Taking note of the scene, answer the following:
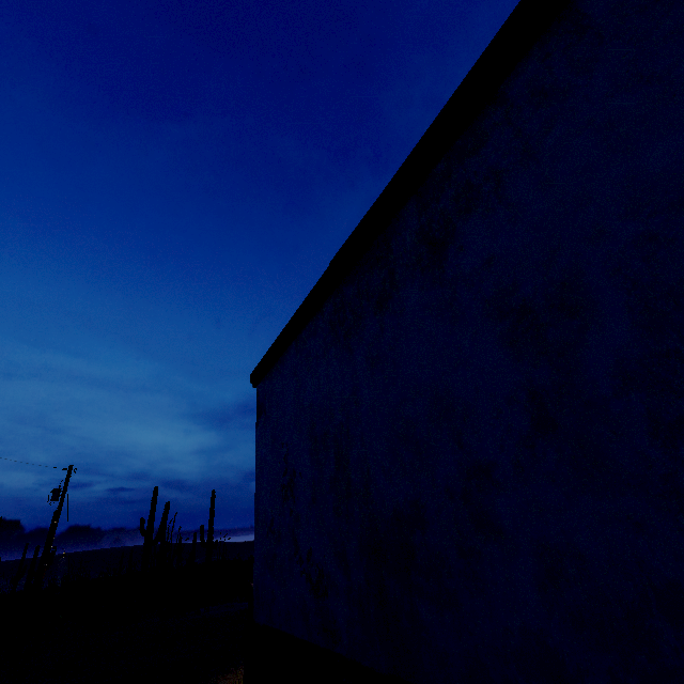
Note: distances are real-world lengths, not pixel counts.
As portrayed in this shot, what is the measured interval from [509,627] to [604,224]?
74.3 inches

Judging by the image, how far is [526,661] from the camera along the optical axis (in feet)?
4.93

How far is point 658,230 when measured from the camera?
134 centimetres

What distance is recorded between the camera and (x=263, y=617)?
404cm

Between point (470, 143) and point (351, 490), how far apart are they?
2.77m

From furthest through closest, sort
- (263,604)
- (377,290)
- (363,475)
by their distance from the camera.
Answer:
(263,604) > (377,290) > (363,475)

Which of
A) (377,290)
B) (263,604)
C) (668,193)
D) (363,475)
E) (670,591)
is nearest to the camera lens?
(670,591)

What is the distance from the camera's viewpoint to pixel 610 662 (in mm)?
1256

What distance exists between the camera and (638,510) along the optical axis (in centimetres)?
126

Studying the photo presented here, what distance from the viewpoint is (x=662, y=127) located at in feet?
4.54

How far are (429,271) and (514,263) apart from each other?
0.68 m

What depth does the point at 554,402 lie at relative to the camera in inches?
62.1

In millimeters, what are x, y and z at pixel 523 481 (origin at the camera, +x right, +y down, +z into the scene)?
(870, 669, 1642)

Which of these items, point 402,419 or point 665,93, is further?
point 402,419

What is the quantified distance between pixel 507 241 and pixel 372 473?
1895mm

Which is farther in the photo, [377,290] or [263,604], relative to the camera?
[263,604]

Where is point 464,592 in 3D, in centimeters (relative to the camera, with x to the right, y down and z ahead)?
(65, 133, 182)

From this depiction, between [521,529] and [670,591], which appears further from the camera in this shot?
[521,529]

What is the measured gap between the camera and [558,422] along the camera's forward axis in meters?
1.55

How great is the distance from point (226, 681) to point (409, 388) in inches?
230

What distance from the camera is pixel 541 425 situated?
1.61 metres

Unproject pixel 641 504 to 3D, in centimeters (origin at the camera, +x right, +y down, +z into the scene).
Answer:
(110, 60, 125)

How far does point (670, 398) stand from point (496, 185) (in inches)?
56.9
